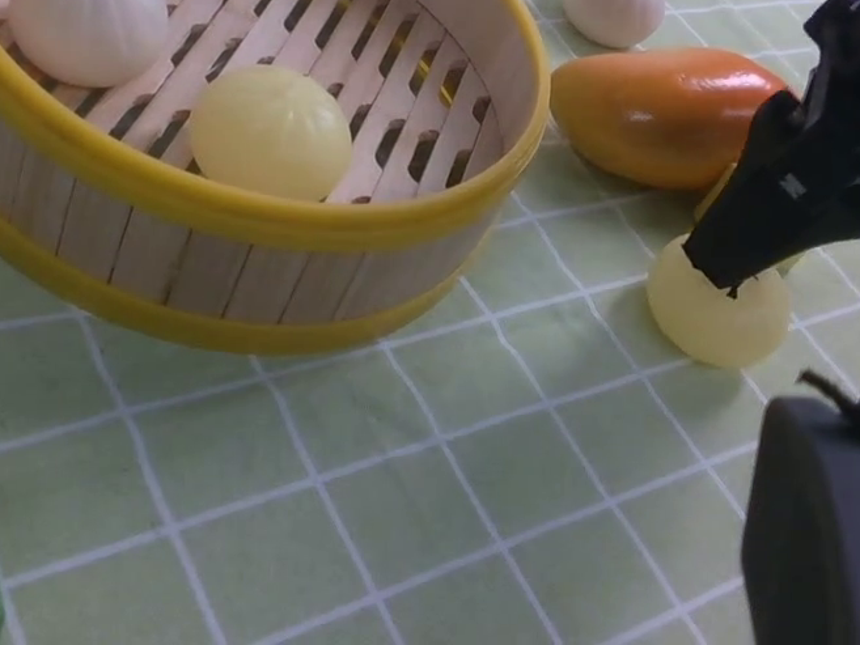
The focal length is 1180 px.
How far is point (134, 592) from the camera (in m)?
0.318
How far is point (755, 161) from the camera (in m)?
0.420
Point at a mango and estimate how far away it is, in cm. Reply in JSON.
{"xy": [653, 106], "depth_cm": 49.5}
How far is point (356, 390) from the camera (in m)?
0.392
